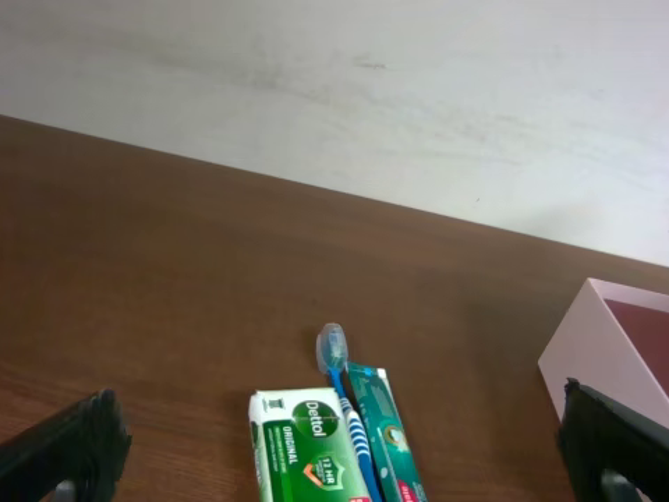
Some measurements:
The teal toothpaste tube at (393,459) vs the blue toothbrush at (332,349), closer to tool tip?

The teal toothpaste tube.

